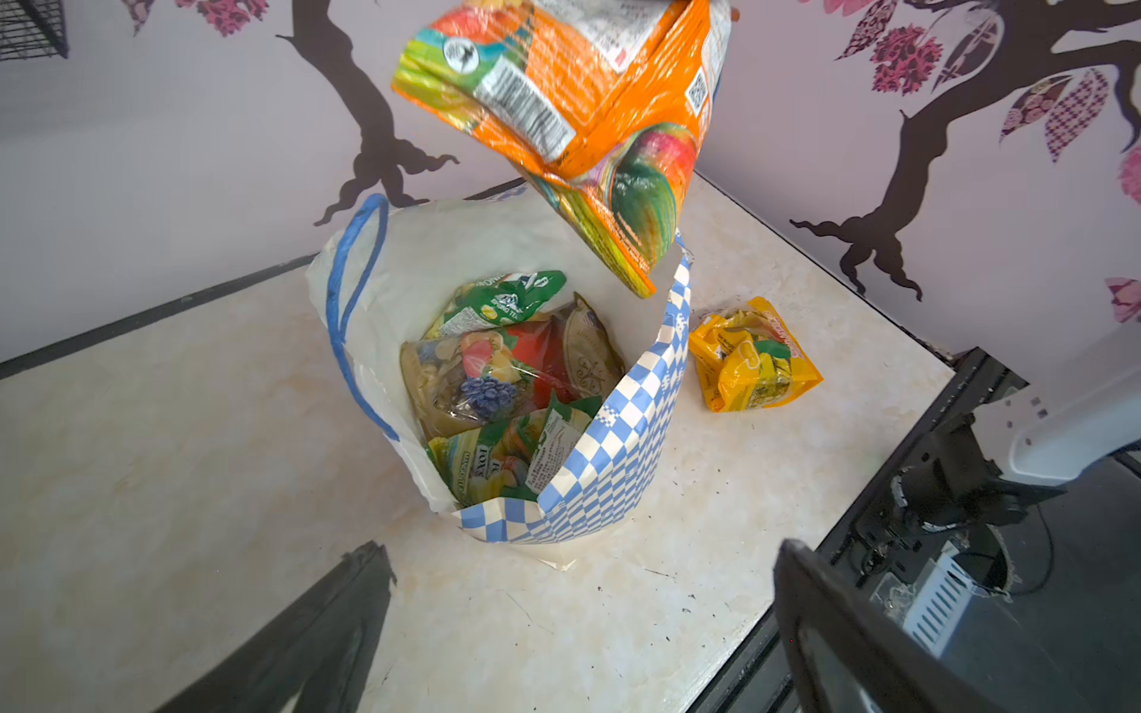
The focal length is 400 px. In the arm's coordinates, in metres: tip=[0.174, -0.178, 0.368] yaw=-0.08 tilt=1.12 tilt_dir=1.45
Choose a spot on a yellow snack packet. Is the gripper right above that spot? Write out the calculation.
Yellow snack packet: pixel (750, 357)
Spot straight below the gripper: (546, 640)
Gap right in the image ≈ 0.231 m
Gap up in the image ≈ 0.257 m
Image right, in the arm's axes = (cos(yaw), sin(yaw)) = (cos(-0.08), sin(-0.08)) = (0.997, -0.080)
Image up, in the arm's axes = (-sin(yaw), cos(yaw)) = (0.080, 0.997)
Move = gap right × image right + gap up × image up = 0.231 × (0.997, -0.080) + 0.257 × (0.080, 0.997) = (0.251, 0.238) m
New position = tip + move = (0.174, -0.178) + (0.251, 0.238) = (0.425, 0.060) m
Length of the move = √(0.251² + 0.238²) = 0.346 m
Lined up (within 0.02 m)? 0.346 ≥ 0.02, so no
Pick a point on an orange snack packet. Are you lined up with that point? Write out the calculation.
Orange snack packet: pixel (575, 124)
Spot straight below the gripper: (546, 640)
Gap right in the image ≈ -0.003 m
Gap up in the image ≈ 0.132 m
Image right, in the arm's axes = (cos(yaw), sin(yaw)) = (cos(-0.08), sin(-0.08)) = (0.997, -0.080)
Image up, in the arm's axes = (-sin(yaw), cos(yaw)) = (0.080, 0.997)
Move = gap right × image right + gap up × image up = -0.003 × (0.997, -0.080) + 0.132 × (0.080, 0.997) = (0.008, 0.132) m
New position = tip + move = (0.174, -0.178) + (0.008, 0.132) = (0.182, -0.046) m
Length of the move = √(0.008² + 0.132²) = 0.132 m
Lined up (within 0.02 m)? 0.132 ≥ 0.02, so no
